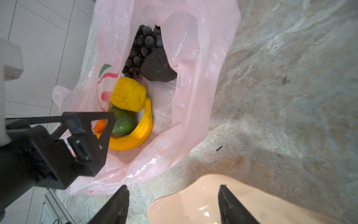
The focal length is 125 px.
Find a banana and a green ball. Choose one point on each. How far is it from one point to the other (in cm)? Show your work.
Banana: at (140, 133), depth ≈ 25.3 cm
Green ball: at (123, 122), depth ≈ 25.7 cm
Gap in the image plane ≈ 4.2 cm
Depth gap = 25.7 - 25.3 = 0.4 cm
Distance = √(gap in the image plane² + depth gap²) = √(4.2² + 0.4²) = 4.2 cm
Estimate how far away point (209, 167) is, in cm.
20.1
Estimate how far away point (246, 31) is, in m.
0.194
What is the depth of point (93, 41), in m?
0.441
